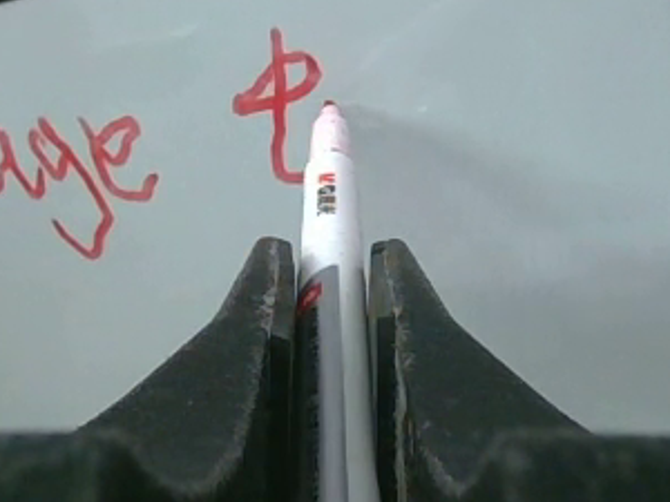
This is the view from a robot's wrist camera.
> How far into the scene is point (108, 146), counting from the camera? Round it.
about 10 inches
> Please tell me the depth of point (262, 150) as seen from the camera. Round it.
about 9 inches
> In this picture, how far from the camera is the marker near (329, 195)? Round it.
about 6 inches
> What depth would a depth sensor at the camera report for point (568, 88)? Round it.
about 8 inches
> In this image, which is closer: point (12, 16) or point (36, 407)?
point (12, 16)
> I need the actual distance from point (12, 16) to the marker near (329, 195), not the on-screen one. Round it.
about 4 inches
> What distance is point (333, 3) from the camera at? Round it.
about 8 inches
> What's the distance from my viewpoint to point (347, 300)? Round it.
about 5 inches
